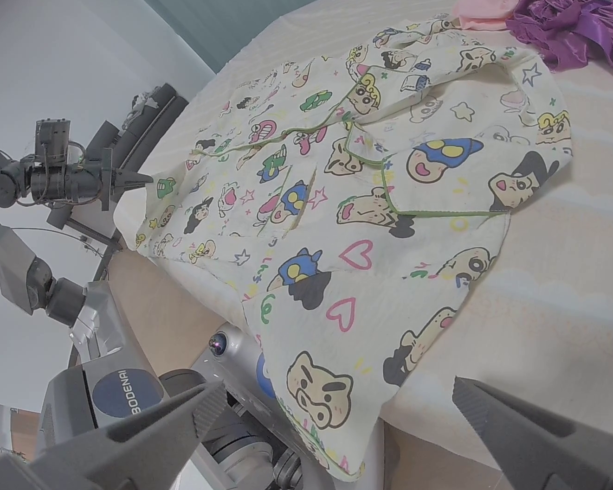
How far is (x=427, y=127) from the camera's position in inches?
7.63

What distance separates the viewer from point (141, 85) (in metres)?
1.859

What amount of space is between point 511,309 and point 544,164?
0.095 meters

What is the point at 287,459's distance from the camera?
1.035ft

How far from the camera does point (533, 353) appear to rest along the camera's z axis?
0.292 feet

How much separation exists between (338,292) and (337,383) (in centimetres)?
5.8

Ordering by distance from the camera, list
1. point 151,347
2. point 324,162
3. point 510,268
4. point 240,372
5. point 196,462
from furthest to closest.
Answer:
point 151,347 → point 240,372 → point 324,162 → point 196,462 → point 510,268

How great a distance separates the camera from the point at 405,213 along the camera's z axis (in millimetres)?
160

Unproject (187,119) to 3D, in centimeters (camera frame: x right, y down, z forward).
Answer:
(-43.8, -45.9, 78.8)

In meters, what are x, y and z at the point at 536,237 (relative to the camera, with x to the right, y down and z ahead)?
(0.145, -0.008, 0.113)

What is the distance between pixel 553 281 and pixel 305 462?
0.376 metres

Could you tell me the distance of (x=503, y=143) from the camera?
4.81 inches

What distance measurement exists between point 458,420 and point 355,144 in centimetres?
22.3

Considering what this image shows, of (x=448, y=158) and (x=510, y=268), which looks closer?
(x=510, y=268)

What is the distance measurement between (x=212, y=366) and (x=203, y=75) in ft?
9.175

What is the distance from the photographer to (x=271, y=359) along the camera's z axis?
16.3 centimetres

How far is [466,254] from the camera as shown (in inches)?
4.95

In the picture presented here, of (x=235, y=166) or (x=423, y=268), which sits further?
(x=235, y=166)

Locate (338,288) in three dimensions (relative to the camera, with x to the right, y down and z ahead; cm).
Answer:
(2.1, 2.9, 15.7)

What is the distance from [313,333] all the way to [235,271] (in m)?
0.111

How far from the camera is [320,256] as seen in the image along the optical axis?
6.78 inches

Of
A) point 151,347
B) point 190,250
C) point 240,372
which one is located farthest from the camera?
point 151,347

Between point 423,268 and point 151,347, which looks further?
point 151,347
